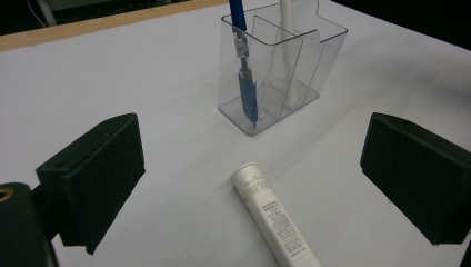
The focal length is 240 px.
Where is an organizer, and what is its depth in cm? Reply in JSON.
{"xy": [288, 58], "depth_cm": 20.4}
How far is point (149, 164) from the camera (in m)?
0.22
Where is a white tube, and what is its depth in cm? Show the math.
Position in the image: (284, 240)
Opposite edges: (260, 229), (286, 212)
Size in pixels = sqrt((286 - 260)**2 + (229 - 212)**2) = 31 px
Real size ~ 2.3 cm
Depth = focal length * real size / size in pixels = 240 * 2.3 / 31 = 17.8 cm
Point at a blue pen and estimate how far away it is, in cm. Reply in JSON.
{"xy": [248, 86], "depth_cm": 21.8}
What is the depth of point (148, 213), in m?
0.19
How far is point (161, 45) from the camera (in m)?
0.37
